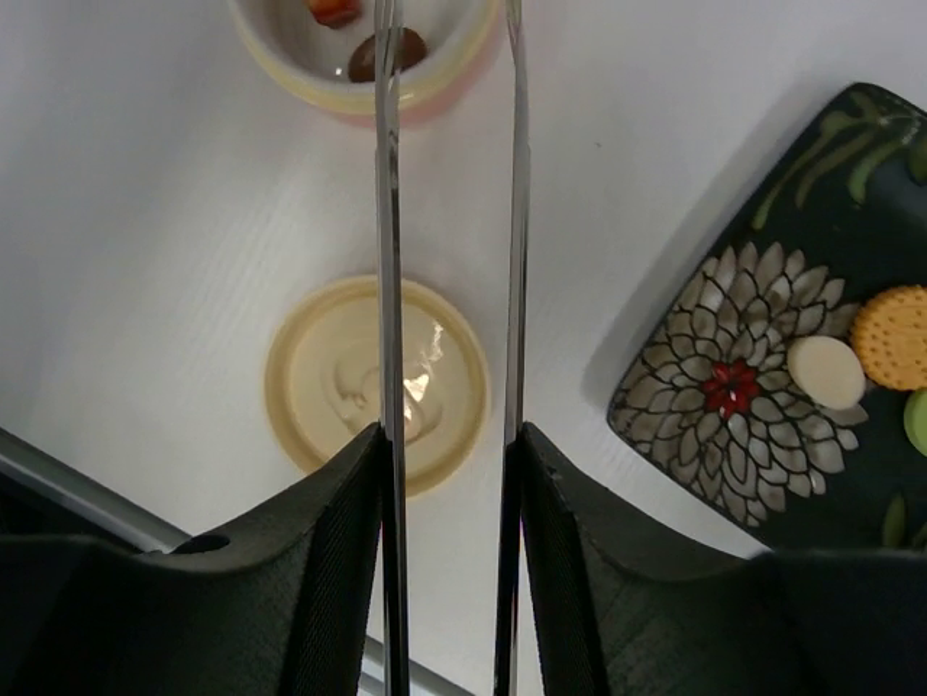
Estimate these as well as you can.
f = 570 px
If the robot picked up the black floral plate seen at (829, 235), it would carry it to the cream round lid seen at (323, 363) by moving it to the left in the frame.
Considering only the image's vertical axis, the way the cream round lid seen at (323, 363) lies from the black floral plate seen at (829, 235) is down.
